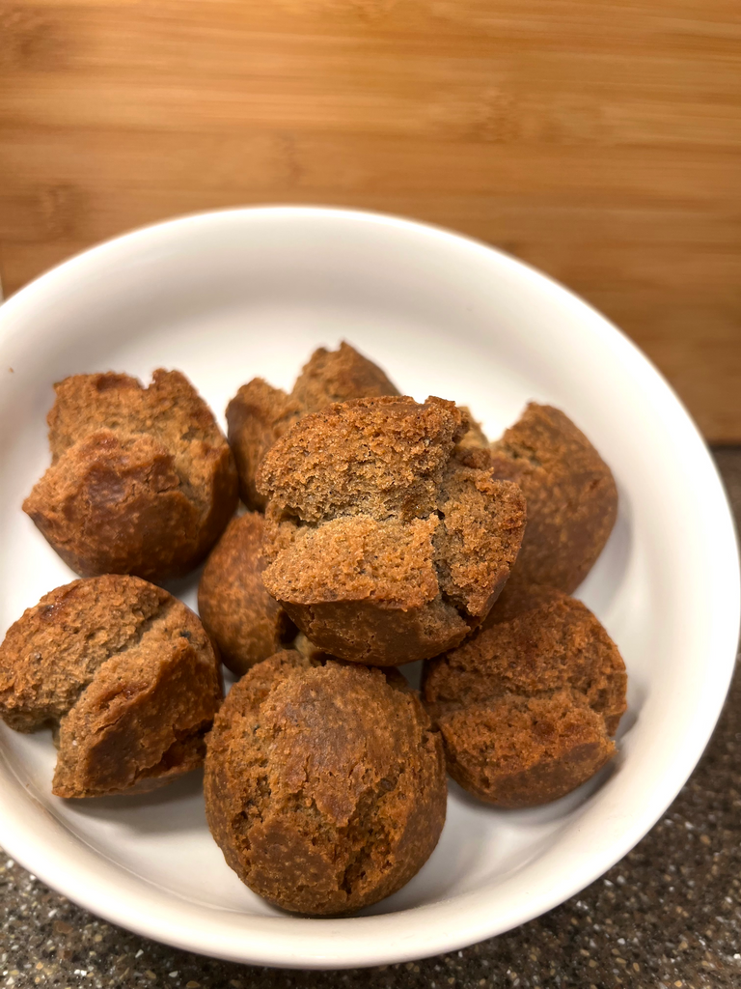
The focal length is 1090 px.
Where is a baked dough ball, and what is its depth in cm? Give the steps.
Position in the image: (384, 530)
Edges: (331, 406), (438, 653)
Size in the image = sqrt((438 - 331)^2 + (653 - 406)^2) = 269 px
Actual size: about 5.4 cm
Depth = focal length * actual size / size in the image = 1090 * 5.4 / 269 = 21.9 cm
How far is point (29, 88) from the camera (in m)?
0.27
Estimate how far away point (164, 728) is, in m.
0.22
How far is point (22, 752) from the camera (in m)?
0.24
